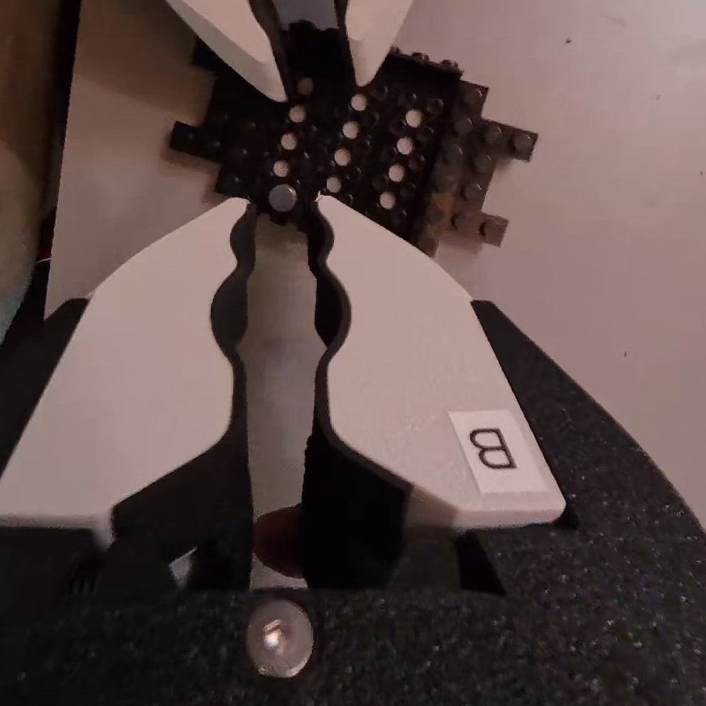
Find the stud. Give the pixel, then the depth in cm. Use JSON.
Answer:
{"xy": [281, 197], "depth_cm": 15.5}

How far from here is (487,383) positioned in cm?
8.5

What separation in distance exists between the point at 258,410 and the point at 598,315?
10.2 centimetres

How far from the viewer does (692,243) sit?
166 mm

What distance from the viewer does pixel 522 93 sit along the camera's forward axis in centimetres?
15.4

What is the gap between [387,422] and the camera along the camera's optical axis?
7.8 centimetres

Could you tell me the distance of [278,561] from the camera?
12.9 cm

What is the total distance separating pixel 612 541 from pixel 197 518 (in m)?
0.047

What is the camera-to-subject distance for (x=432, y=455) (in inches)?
2.97

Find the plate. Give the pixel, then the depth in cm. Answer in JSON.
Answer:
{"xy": [376, 145], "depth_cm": 15.5}

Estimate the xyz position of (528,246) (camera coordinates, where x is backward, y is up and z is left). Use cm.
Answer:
(-16.6, 3.2, -4.9)

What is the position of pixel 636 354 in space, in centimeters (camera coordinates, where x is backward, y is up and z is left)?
(-17.5, 0.2, -7.8)

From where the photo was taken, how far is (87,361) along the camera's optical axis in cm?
8.0

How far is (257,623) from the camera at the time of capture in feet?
0.186
